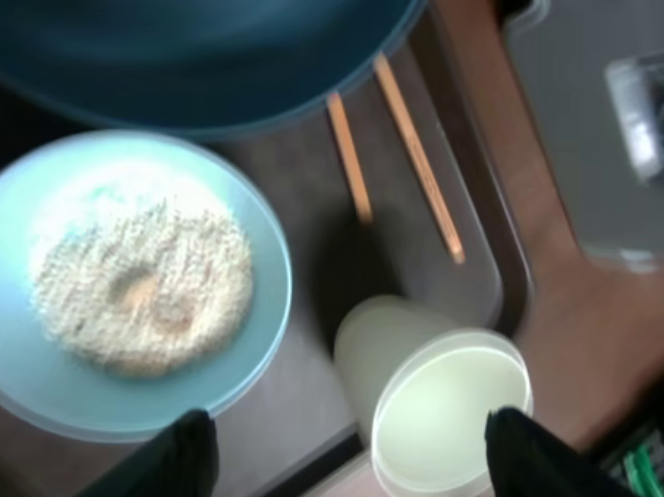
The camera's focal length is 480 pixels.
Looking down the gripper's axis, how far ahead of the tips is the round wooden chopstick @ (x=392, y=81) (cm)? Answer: 18.6 cm.
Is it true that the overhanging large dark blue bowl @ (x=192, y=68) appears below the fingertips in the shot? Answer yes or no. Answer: No.
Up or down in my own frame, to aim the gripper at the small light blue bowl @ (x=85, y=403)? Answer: Down.
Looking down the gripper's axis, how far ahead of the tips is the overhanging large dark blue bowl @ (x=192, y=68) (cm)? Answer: 14.7 cm.
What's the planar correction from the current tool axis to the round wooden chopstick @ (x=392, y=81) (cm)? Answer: Right by 2.2 cm, up by 5.0 cm.
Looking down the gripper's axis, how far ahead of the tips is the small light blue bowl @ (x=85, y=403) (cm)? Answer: 7.7 cm.
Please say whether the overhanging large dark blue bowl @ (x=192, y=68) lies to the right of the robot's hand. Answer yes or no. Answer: No.
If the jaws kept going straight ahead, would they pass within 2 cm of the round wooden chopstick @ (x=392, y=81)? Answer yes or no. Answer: No.
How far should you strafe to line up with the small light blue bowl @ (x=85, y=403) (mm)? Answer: Left by 106 mm.
